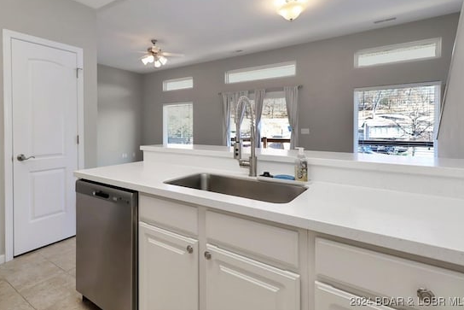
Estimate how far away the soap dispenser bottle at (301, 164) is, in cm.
135.8
